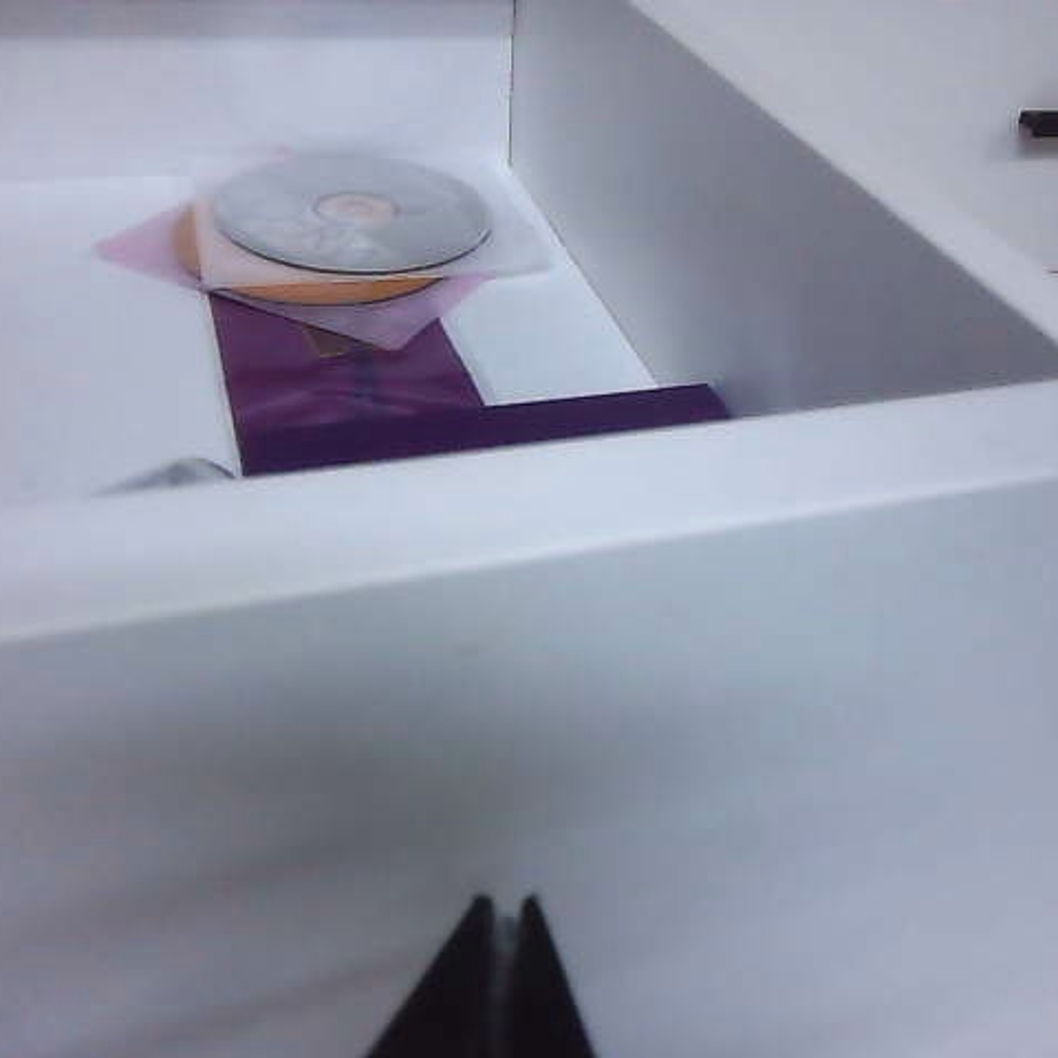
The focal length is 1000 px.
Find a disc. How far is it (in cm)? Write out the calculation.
Location: (355, 214)
Endpoints: (212, 201), (489, 227)
Size in pixels = sqrt((489 - 212)^2 + (227 - 201)^2) = 278 px
Real size: about 12.1 cm
Distance = focal length * real size / size in pixels = 1000 * 12.1 / 278 = 43.5 cm
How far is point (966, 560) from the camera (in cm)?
12.9
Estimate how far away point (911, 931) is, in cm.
20.4
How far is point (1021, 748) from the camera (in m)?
0.168
